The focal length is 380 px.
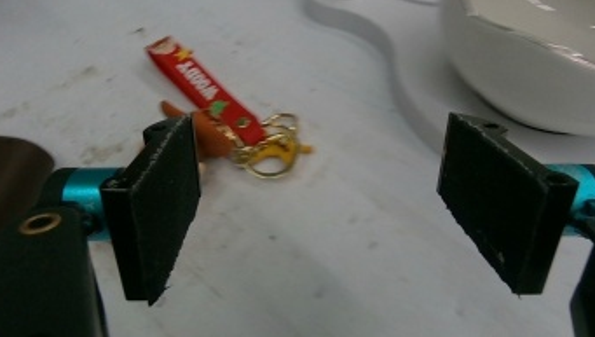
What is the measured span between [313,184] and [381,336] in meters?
0.07

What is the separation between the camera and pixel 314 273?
0.531ft

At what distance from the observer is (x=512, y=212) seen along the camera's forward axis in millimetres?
84

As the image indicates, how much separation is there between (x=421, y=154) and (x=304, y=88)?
0.266ft

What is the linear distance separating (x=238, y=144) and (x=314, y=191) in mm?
46

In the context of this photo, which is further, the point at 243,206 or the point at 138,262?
the point at 243,206

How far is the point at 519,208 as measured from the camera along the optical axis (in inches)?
3.20

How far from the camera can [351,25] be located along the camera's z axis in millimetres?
268

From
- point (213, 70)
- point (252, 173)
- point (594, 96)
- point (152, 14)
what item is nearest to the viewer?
point (594, 96)

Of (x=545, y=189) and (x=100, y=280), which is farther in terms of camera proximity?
(x=100, y=280)

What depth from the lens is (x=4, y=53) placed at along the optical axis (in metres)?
0.25

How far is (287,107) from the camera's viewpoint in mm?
223

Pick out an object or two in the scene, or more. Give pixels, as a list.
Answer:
- keyring [217, 109]

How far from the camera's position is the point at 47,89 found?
23.1 cm

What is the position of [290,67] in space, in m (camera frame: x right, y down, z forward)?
(-0.005, -0.066, 0.246)

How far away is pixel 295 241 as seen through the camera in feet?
0.56

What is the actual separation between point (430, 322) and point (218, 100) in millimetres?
149

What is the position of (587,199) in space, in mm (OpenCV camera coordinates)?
(60, 7, 80)
